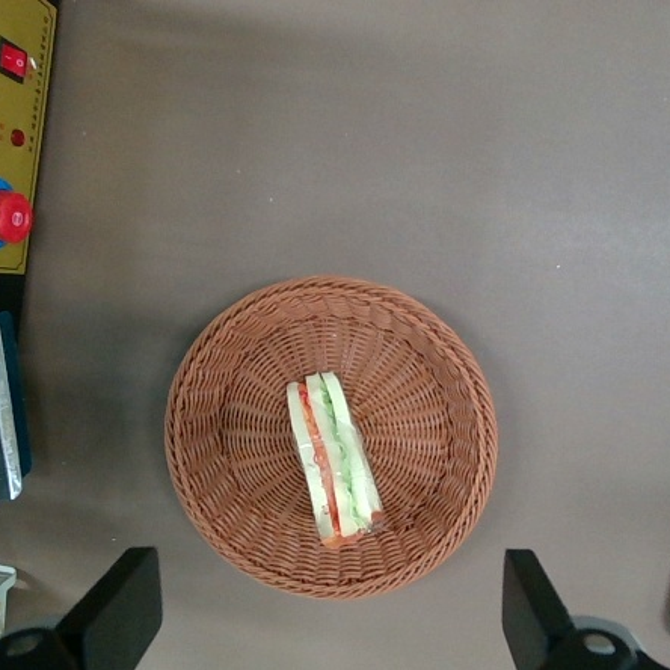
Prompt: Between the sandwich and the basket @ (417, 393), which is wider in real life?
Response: basket

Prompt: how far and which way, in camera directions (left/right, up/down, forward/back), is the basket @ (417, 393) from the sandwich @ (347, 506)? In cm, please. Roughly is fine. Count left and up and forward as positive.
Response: -6, 8, 8

